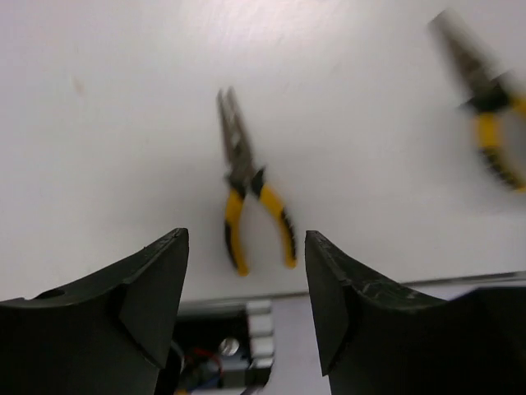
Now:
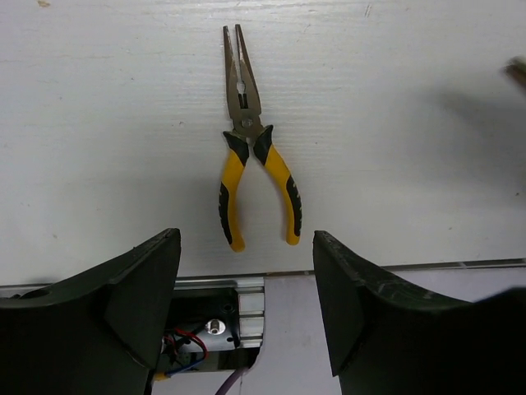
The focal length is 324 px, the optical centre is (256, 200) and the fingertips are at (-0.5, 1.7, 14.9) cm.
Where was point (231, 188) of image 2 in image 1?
[234, 221]
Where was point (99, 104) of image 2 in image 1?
[121, 157]
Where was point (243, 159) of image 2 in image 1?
[242, 195]
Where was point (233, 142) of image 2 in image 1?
[232, 182]
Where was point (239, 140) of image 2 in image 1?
[237, 180]
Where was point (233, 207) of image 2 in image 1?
[236, 237]
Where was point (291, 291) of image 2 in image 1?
[295, 312]
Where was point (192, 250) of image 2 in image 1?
[204, 278]
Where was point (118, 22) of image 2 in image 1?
[135, 95]
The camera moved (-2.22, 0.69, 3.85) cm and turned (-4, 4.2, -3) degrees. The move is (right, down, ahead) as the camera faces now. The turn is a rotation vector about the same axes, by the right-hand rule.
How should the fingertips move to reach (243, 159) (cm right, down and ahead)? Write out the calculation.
Match in image 1: (242, 195)
Lens distortion: small
Corrected for the turn = (242, 195) rotated by (4, -4.2, 3) degrees = (219, 171)
Shift in x = 219 - 243 = -24 px
Pixels from centre = 219 - 256 = -37 px
Depth = (focal length * move right - pixels from centre * move ahead) / shift = (324 * (-2.22) - (-37) * 3.85) / (-24) = (-719.28 - (-142.45)) / (-24) = -576.83 / (-24) = 24.0 cm
Right of the camera = (x - centre x) * depth / focal length = (243 - 256) * 24.0 / 324 = -1.0 cm
Down from the camera = (y - centre y) * depth / focal length = (159 - 200) * 24.0 / 324 = -3.0 cm
From the fingertips = (right, down, depth) - fingertips = (-1.0, -3.0, 24.0) - (-0.5, 1.7, 14.9) = (-0.5, -4.7, 9.1) cm
Between the fingers? no
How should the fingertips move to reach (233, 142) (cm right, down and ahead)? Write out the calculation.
Match in image 1: (232, 182)
Lens distortion: small
Corrected for the turn = (232, 182) rotated by (4, -4.2, 3) degrees = (209, 157)
Shift in x = 209 - 233 = -24 px
Pixels from centre = 209 - 256 = -47 px
Depth = (focal length * move right - pixels from centre * move ahead) / shift = (324 * (-2.22) - (-47) * 3.85) / (-24) = (-719.28 - (-180.95)) / (-24) = -538.33 / (-24) = 22.4 cm
Right of the camera = (x - centre x) * depth / focal length = (233 - 256) * 22.4 / 324 = -1.6 cm
Down from the camera = (y - centre y) * depth / focal length = (142 - 200) * 22.4 / 324 = -4.0 cm
From the fingertips = (right, down, depth) - fingertips = (-1.6, -4.0, 22.4) - (-0.5, 1.7, 14.9) = (-1.1, -5.7, 7.5) cm
Between the fingers? no
